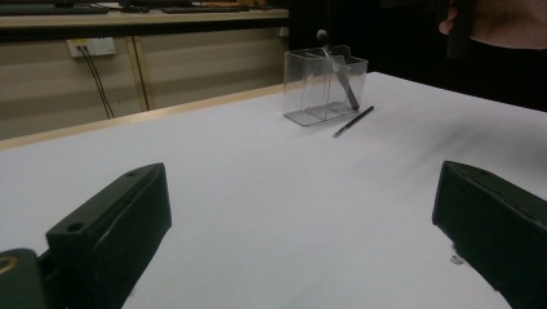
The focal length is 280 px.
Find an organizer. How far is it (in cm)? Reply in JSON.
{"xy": [325, 74], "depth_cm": 39.7}
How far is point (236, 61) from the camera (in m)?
1.720
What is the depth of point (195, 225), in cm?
24.3
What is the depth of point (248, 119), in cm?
44.4
